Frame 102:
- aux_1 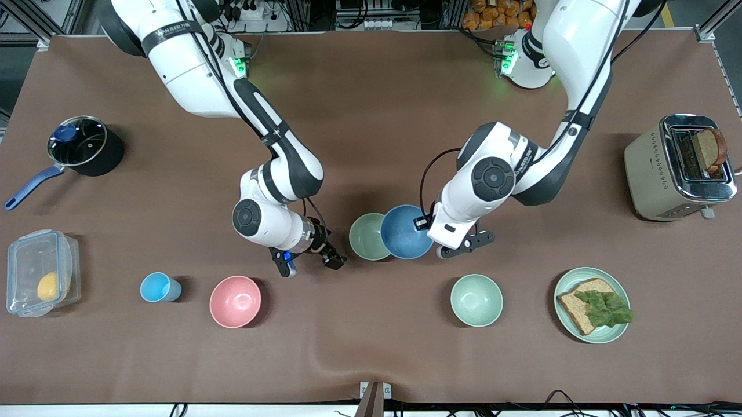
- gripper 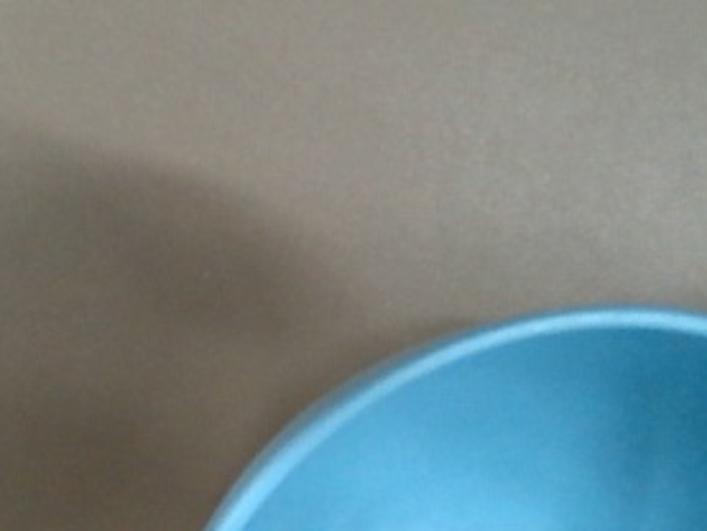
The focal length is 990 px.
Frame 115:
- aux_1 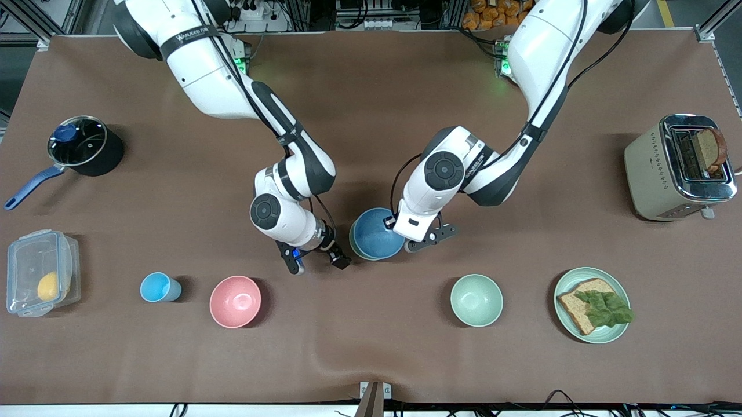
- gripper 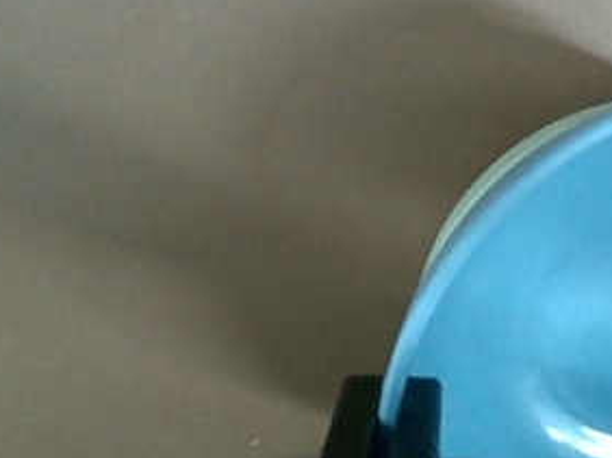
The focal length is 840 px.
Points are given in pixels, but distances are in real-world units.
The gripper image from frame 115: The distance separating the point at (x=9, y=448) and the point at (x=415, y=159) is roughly 150 millimetres.
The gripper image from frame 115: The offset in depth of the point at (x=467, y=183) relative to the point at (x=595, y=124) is 115 millimetres.
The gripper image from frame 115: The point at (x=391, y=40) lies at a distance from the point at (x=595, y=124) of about 111 millimetres.
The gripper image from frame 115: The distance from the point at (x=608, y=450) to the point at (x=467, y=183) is 84 millimetres.
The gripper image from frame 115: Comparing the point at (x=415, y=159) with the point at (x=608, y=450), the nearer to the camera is the point at (x=608, y=450).
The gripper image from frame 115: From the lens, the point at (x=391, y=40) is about 232 millimetres away.
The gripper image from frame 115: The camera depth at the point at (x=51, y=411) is 272 millimetres.
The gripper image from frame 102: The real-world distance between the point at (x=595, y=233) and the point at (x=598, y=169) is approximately 19 millimetres.
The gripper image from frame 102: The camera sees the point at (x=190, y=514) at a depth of 297 millimetres.
